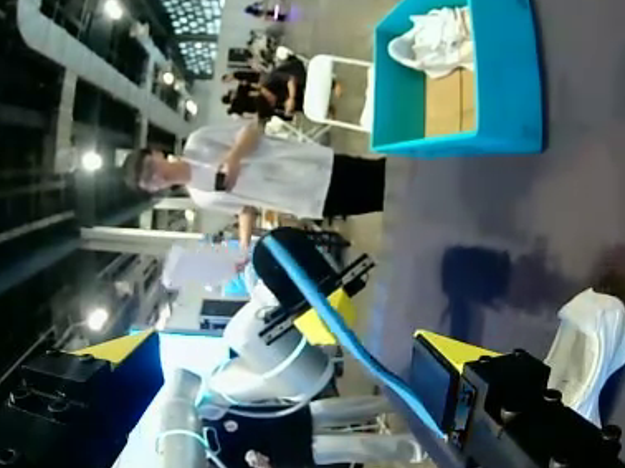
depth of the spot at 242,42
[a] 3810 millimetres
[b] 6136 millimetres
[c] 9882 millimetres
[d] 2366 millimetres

[b] 6136 millimetres

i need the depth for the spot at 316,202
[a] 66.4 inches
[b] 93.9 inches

[a] 66.4 inches

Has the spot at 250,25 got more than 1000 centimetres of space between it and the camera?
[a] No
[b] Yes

[a] No

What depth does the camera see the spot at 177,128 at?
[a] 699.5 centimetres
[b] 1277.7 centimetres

[a] 699.5 centimetres

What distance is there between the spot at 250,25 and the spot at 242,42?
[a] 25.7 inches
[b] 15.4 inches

[b] 15.4 inches

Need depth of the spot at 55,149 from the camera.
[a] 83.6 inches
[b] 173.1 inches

[b] 173.1 inches

